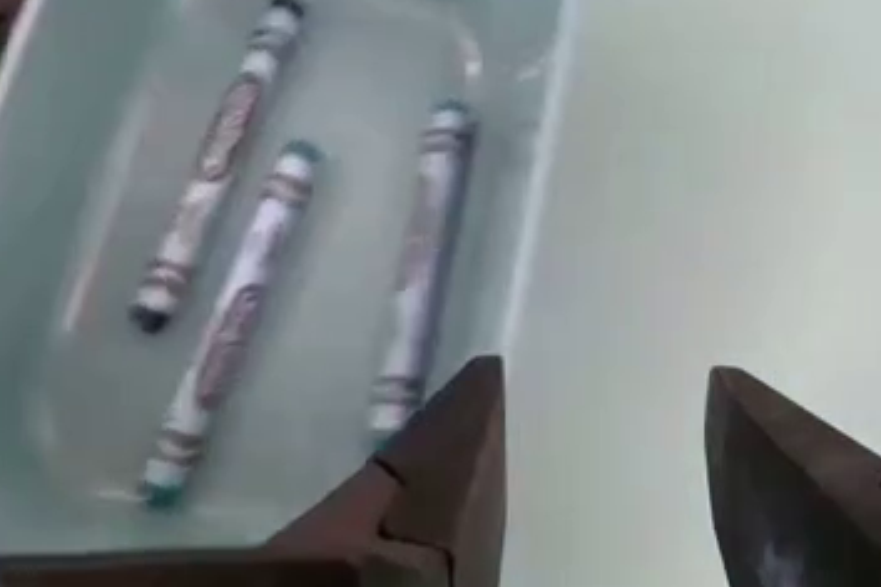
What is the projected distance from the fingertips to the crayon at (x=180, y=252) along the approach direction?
approx. 8.3 cm

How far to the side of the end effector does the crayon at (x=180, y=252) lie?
9.3 cm to the left

